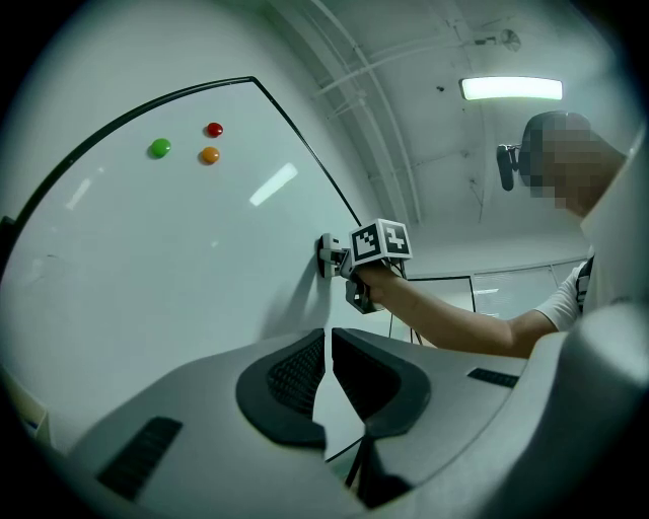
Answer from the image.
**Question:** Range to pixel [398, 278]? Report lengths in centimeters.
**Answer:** Estimated at 24.0 centimeters.

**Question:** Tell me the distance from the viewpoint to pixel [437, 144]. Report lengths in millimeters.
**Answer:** Maybe 1452 millimeters.

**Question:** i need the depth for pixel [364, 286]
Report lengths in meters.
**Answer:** Close to 0.274 meters.

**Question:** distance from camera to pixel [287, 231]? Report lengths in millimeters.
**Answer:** Roughly 312 millimeters from the viewpoint.

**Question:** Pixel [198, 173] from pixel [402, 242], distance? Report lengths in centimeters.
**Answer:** Around 34.1 centimeters.

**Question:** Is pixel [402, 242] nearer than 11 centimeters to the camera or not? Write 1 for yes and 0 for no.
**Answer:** 0

